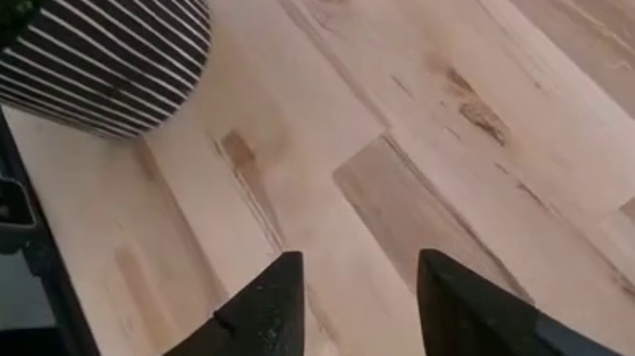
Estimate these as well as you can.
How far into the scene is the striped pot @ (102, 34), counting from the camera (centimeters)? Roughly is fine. That's 26 centimeters.
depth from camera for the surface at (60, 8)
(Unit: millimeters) 234 millimeters.
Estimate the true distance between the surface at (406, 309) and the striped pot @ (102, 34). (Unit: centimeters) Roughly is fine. ~21 centimeters
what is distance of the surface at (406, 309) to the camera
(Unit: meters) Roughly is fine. Roughly 0.26 meters from the viewpoint.
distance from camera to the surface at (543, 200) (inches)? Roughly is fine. Maybe 10 inches.
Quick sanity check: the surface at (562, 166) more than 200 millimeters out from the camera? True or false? True.
